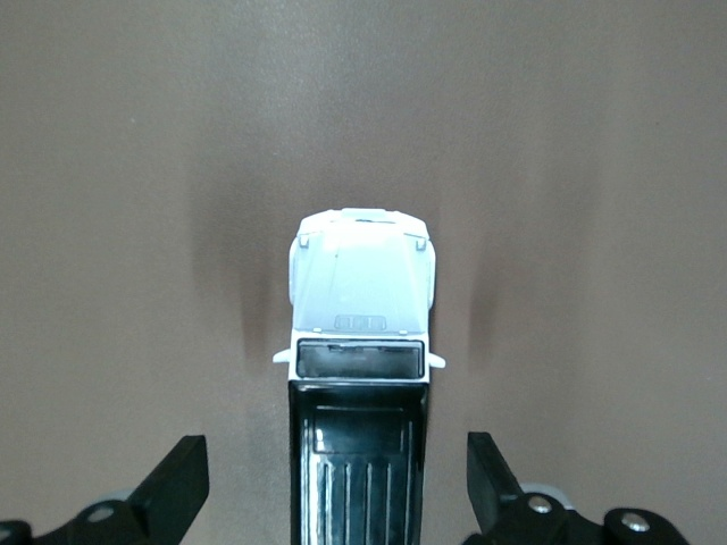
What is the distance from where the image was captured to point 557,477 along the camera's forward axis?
195 millimetres

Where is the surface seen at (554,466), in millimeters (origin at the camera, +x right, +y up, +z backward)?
(83, -84, -194)

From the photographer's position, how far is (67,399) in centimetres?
18.4

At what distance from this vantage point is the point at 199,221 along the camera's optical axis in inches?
6.79

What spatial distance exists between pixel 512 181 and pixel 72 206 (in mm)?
173

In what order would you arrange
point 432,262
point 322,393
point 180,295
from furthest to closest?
point 180,295 > point 432,262 > point 322,393

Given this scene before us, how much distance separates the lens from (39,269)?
17.5cm

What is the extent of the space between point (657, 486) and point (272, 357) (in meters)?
0.181

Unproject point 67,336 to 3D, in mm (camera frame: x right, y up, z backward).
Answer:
(-123, -24, -179)

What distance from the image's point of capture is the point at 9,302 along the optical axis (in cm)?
17.7

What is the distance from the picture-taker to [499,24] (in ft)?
0.532

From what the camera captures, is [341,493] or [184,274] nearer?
[341,493]

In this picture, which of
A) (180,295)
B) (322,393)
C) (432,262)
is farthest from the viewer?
(180,295)

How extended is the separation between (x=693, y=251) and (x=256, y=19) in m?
0.194

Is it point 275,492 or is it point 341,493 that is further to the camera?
point 275,492

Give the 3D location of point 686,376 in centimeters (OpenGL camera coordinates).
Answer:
(13.8, -4.3, -18.8)

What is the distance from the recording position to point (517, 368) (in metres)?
0.186

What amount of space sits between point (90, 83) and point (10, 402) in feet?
0.444

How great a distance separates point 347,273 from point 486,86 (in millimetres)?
92

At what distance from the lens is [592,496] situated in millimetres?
197

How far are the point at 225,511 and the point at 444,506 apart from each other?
0.321 ft

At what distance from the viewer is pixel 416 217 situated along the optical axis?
0.174 m

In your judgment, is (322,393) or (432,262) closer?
(322,393)
